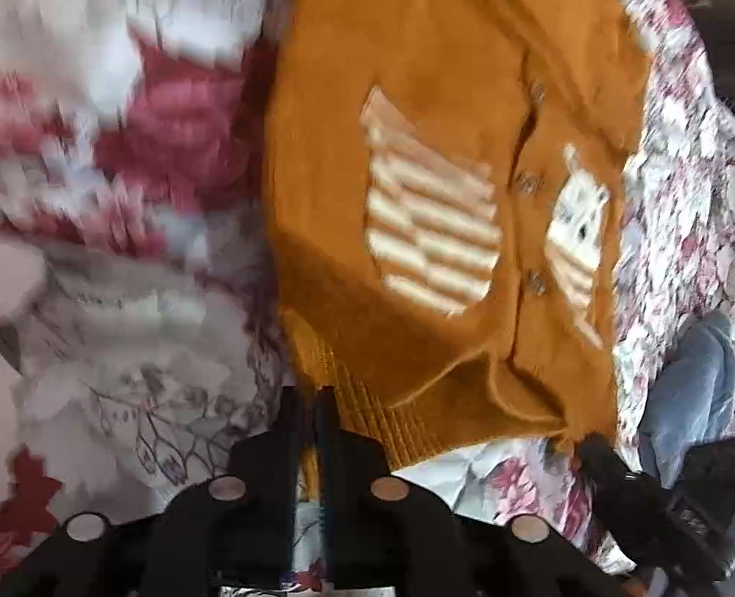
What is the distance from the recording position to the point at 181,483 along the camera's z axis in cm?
8.4

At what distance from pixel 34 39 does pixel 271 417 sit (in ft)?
0.379

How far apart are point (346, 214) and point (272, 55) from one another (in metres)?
0.059

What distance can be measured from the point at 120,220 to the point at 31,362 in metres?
0.062

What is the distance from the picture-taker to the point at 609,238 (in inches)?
11.53

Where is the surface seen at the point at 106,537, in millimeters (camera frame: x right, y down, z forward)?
(-44, 42, 60)

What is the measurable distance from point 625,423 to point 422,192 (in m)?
0.345

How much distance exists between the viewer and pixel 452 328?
0.548 ft

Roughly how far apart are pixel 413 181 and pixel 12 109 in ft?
0.450

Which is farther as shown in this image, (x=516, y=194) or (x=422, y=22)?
(x=516, y=194)

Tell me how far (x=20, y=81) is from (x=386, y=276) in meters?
0.128

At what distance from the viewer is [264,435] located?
95mm

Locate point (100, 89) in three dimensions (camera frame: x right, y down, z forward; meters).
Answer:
(-0.068, -0.055, 0.093)

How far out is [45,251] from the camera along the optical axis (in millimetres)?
80

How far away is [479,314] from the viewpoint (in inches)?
7.09

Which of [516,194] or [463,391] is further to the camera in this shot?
[516,194]

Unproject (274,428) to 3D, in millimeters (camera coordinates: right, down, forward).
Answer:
(-21, 30, 99)

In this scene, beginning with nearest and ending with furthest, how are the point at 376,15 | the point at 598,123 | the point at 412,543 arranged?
1. the point at 412,543
2. the point at 376,15
3. the point at 598,123

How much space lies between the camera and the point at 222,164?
0.121 metres

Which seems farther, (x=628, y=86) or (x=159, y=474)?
(x=628, y=86)

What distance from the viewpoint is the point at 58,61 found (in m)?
0.083

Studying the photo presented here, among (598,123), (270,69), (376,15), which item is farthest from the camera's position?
(598,123)

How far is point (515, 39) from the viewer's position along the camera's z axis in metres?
0.215
